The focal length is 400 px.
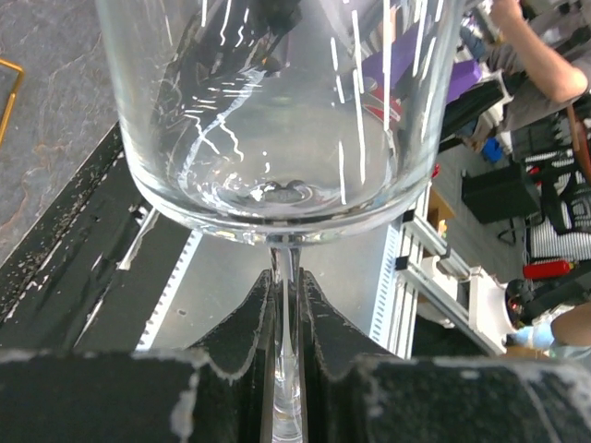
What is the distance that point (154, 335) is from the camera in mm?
413

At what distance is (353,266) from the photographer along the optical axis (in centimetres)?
67.2

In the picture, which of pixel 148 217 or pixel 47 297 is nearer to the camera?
pixel 47 297

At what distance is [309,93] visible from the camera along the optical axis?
87 mm

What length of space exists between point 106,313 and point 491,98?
0.781 meters

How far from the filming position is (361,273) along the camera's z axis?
68.4 centimetres

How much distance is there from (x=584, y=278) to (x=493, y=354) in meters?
0.276

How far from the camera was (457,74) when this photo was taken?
2.461 feet

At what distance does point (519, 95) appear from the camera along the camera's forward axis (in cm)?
138.3

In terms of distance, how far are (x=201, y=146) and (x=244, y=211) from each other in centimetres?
1.8

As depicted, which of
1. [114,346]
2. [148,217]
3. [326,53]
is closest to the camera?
[326,53]

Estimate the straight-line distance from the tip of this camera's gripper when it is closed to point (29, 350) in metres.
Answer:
0.305

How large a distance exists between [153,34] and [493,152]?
13.993 feet

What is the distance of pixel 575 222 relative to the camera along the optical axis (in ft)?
11.892

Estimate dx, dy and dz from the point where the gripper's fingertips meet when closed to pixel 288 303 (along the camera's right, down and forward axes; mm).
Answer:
(1, 2, -46)

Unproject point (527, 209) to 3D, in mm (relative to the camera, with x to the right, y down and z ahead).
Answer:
(1819, -98, 3126)

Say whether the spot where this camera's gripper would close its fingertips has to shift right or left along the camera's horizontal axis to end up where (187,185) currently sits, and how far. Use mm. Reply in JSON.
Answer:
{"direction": "left", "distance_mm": 23}

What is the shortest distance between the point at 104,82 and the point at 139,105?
0.413m

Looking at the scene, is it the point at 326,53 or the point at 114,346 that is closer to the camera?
the point at 326,53

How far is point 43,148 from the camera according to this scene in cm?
38.3

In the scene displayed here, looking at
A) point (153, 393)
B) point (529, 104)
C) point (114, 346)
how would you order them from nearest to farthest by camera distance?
point (153, 393) → point (114, 346) → point (529, 104)

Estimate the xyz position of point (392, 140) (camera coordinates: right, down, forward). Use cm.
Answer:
(2.3, -1.9, 9.6)

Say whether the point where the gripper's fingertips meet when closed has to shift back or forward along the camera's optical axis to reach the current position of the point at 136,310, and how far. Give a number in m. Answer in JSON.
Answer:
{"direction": "forward", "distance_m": 0.256}

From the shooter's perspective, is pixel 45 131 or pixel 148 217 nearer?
pixel 45 131

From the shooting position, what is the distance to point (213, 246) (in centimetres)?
48.9

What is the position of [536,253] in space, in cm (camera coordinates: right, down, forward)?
(251.3, 33.1, 415.0)
